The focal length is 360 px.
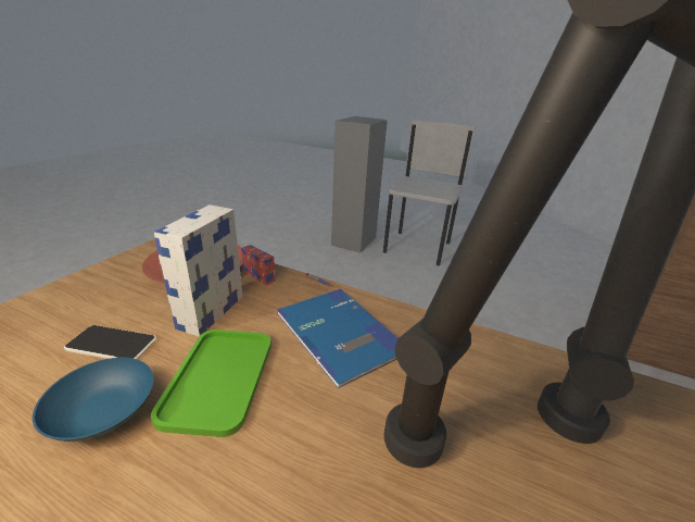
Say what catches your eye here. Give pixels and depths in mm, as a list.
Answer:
- book (340, 335): 731 mm
- phone (111, 343): 682 mm
- bowl (93, 399): 575 mm
- tray (213, 385): 613 mm

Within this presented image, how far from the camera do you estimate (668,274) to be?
150.5 centimetres

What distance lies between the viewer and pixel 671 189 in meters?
0.393

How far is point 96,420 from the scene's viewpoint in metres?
0.543

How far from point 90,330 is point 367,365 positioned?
1.791ft

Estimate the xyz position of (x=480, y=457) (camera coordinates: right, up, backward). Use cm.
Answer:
(19.4, -28.5, -52.7)

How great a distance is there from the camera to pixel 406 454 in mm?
496

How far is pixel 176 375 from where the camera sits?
613mm

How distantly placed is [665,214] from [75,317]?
39.43 inches

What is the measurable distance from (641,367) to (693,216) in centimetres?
72.1

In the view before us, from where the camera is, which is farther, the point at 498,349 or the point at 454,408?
the point at 498,349

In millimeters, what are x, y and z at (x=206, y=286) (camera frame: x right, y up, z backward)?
(-276, -50, -710)

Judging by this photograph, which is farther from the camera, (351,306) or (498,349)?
(351,306)

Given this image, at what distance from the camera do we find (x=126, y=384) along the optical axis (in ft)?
1.966

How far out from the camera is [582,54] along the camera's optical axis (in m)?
0.246

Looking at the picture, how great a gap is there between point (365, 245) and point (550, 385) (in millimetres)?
2028

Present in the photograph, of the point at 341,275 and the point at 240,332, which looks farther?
the point at 341,275

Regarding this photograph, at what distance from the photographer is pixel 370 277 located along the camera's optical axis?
226.1 centimetres
